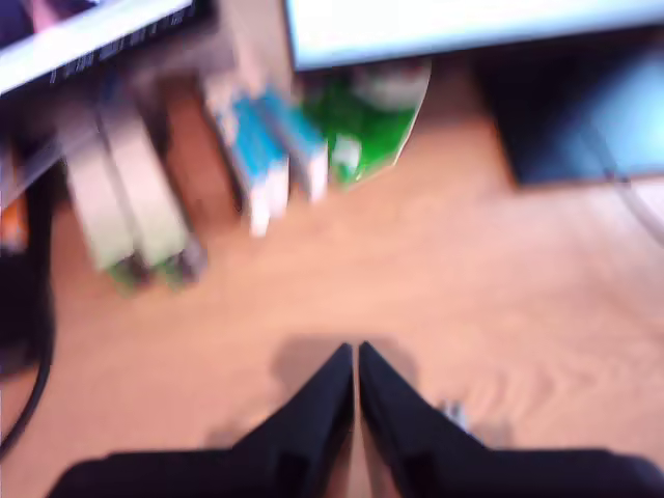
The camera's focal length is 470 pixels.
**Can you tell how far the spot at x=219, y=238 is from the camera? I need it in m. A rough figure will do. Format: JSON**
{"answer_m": 0.41}

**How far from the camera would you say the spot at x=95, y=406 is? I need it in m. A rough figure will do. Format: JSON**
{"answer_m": 0.34}

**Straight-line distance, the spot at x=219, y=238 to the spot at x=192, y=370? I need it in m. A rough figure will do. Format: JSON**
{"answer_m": 0.12}

